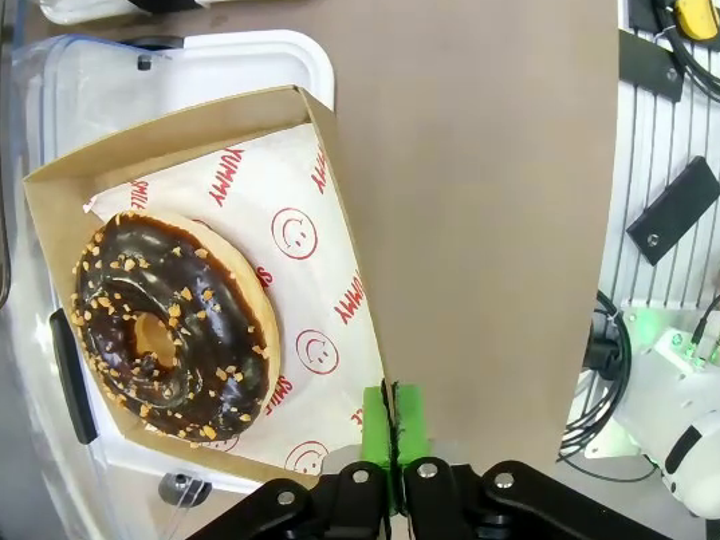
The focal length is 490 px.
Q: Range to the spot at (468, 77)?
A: The z-distance from the camera to the spot at (468, 77) is 38.1 cm.
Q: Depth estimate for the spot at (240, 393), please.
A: The depth of the spot at (240, 393) is 15.7 cm.
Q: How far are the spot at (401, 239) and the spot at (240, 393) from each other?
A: The segment joining the spot at (401, 239) and the spot at (240, 393) has a length of 28.5 cm.
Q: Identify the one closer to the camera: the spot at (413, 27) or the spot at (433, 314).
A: The spot at (413, 27) and the spot at (433, 314) differ in depth, and the closer of them is the spot at (413, 27).
